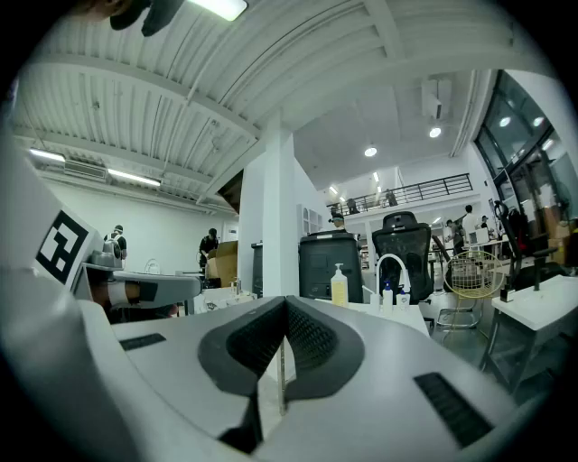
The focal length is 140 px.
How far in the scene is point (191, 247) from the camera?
363.2 centimetres

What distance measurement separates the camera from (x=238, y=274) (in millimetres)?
1744

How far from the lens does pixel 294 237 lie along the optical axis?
1.211 metres

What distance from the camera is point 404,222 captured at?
93.9 centimetres

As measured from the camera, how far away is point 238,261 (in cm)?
179.5

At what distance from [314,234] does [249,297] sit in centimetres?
78.8

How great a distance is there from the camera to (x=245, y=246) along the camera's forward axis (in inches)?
72.30

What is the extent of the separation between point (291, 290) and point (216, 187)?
2.879 m

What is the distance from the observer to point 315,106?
118.7 centimetres

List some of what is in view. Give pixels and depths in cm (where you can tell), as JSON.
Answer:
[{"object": "curved faucet", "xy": [405, 279]}, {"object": "soap bottle", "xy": [340, 283], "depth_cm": 77.7}]

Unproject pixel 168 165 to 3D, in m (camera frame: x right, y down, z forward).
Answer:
(-2.513, -1.344, 2.151)

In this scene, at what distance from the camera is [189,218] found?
3739 millimetres

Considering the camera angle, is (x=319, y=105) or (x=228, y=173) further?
(x=228, y=173)

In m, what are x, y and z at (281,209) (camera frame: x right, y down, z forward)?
(-0.058, -0.165, 1.126)

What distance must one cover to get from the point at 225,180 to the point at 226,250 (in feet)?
5.302

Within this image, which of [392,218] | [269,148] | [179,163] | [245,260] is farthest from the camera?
[179,163]

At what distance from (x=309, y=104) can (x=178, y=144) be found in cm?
228.8

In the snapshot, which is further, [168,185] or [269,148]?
[168,185]
